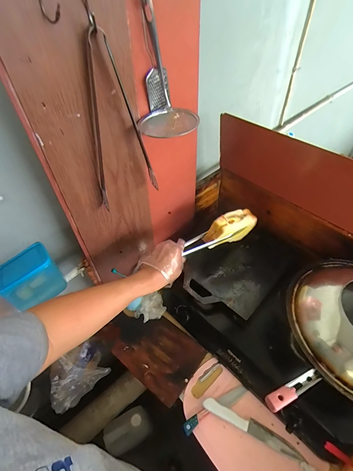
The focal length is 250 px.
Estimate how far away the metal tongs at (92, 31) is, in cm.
46.3
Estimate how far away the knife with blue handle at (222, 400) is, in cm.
62.6
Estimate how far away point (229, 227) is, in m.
0.685
